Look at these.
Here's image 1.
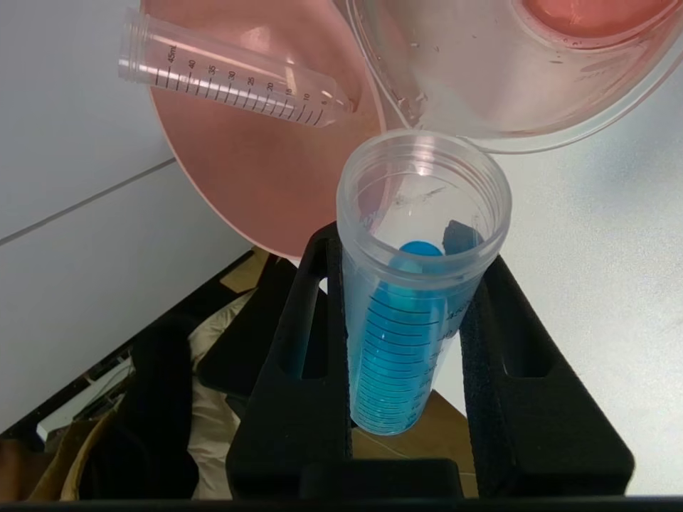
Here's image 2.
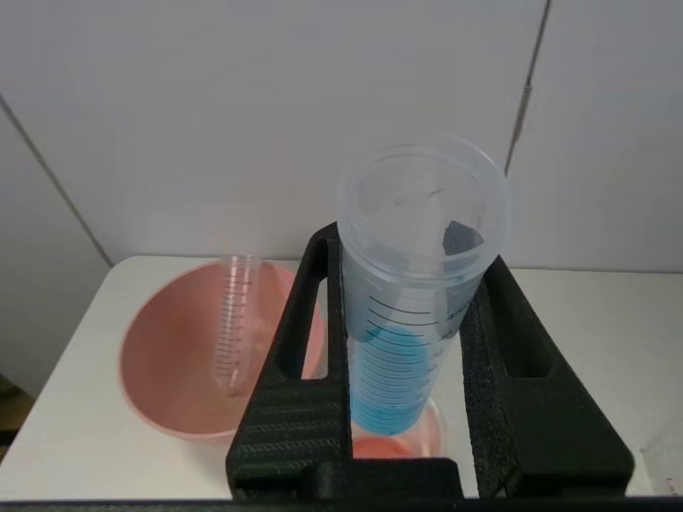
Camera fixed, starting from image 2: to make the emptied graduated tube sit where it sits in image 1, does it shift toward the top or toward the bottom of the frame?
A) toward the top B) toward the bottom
A)
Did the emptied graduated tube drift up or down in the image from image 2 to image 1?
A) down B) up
B)
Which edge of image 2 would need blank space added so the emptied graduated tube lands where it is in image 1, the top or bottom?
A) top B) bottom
B)
